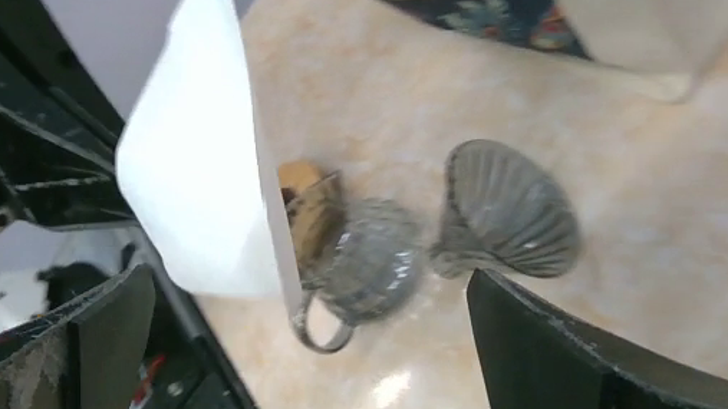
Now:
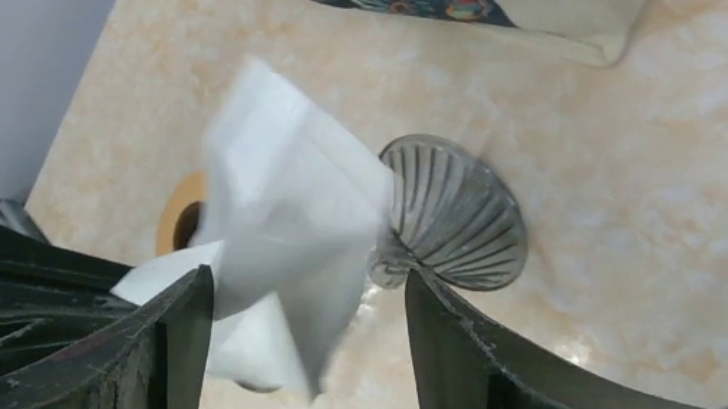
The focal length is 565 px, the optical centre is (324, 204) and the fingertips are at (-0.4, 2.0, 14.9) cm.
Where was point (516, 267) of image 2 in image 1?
[564, 268]
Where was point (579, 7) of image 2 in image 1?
[651, 45]
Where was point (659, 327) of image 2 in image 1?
[695, 338]
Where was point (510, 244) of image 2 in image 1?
[562, 248]
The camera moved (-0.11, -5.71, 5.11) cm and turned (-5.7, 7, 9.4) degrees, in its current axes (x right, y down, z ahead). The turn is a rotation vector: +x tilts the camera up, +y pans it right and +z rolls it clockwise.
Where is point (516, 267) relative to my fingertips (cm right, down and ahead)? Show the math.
Same point in image 1: (564, 268)
Lens distortion: small
Corrected for the turn = (564, 268) rotated by (5.7, -7, -9.4) degrees = (488, 178)
Parallax in y = 178 - 267 = -89 px
Pixels from centre = 178 - 204 = -26 px
Depth = (focal length × move down - pixels from centre × move ahead) / parallax = (565 × (-5.71) - (-26) × 5.11) / (-89) = (-3226.15 - (-132.86)) / (-89) = -3093.29 / (-89) = 34.8 cm
Right of the camera = (x - centre x) × depth / focal length = (516 - 324) × 34.8 / 565 = 11.8 cm
Down from the camera = (y - centre y) × depth / focal length = (267 - 204) × 34.8 / 565 = 3.9 cm
Offset = (right, down, depth) - fingertips = (11.8, 3.9, 34.8) - (-0.4, 2.0, 14.9) = (12.2, 1.9, 19.9) cm
If I closed now, would that point be between the fingertips? no
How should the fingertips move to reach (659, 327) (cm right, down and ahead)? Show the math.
Same point in image 1: (695, 338)
Lens distortion: small
Corrected for the turn = (695, 338) rotated by (5.7, -7, -9.4) degrees = (610, 221)
Parallax in y = 221 - 327 = -106 px
Pixels from centre = 221 - 204 = 17 px
Depth = (focal length × move down - pixels from centre × move ahead) / parallax = (565 × (-5.71) - 17 × 5.11) / (-106) = (-3226.15 - 86.87) / (-106) = -3313.02 / (-106) = 31.3 cm
Right of the camera ≈ 18.8 cm
Down from the camera ≈ 7.0 cm
Offset = (right, down, depth) - fingertips = (18.8, 7.0, 31.3) - (-0.4, 2.0, 14.9) = (19.2, 5.0, 16.4) cm
If I closed now, would that point be between the fingertips? no
